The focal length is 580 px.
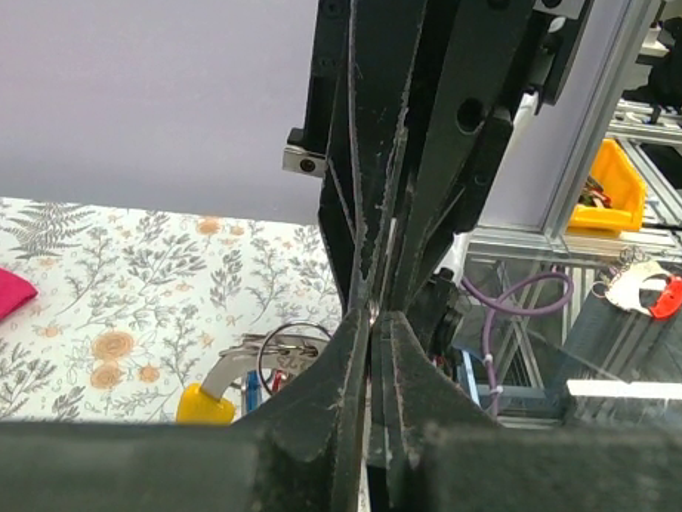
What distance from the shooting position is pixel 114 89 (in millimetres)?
749

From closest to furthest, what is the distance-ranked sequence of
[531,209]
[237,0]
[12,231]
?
[237,0] < [12,231] < [531,209]

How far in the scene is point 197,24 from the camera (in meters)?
0.697

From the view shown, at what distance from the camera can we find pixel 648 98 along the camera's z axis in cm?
150.8

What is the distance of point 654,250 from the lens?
851 mm

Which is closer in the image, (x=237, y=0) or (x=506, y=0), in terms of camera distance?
(x=506, y=0)

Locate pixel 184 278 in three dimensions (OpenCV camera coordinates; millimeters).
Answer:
(-184, 27, 694)

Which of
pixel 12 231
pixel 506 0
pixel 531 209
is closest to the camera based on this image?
pixel 506 0

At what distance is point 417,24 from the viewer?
0.157 metres

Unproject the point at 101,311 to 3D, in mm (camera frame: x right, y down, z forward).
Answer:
(-258, 60, 639)

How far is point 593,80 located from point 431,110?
0.650m

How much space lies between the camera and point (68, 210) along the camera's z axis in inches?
30.54

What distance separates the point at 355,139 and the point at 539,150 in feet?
2.234

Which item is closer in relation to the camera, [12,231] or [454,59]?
[454,59]

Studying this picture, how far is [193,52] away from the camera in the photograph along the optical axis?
719 millimetres

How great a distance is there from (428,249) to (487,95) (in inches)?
2.29

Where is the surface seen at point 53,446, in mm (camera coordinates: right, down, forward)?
(-16, 11, 34)

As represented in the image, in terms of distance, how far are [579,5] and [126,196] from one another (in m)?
0.775

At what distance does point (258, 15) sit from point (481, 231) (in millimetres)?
423

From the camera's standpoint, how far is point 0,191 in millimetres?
840

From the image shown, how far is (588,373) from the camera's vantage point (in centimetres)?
64.0

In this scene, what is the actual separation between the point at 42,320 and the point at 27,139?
0.986 feet

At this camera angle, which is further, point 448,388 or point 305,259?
point 305,259
